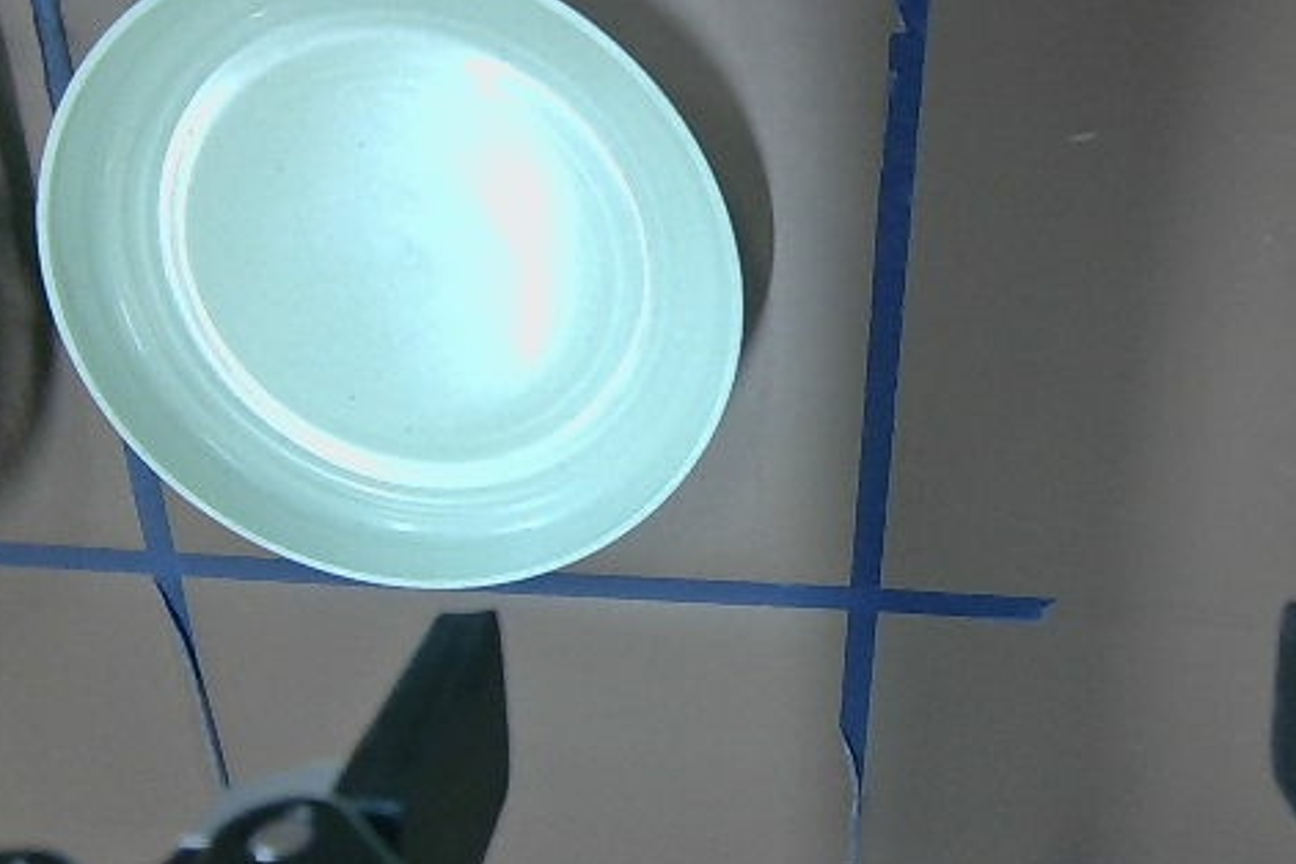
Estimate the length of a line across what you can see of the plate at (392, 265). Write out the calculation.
Actual size: about 19.3 cm
Edge pixels: (80, 67), (698, 454)
Apparent size = sqrt((698 - 80)^2 + (454 - 67)^2) = 729 px
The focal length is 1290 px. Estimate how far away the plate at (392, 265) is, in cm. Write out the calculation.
Distance = focal length * actual size / apparent size = 1290 * 19.3 / 729 = 34.2 cm
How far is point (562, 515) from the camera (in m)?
0.393
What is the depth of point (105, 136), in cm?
34.8
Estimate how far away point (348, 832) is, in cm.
10.1
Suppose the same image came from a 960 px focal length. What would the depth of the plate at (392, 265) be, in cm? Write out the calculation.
Distance = focal length * actual size / apparent size = 960 * 19.3 / 729 = 25.4 cm
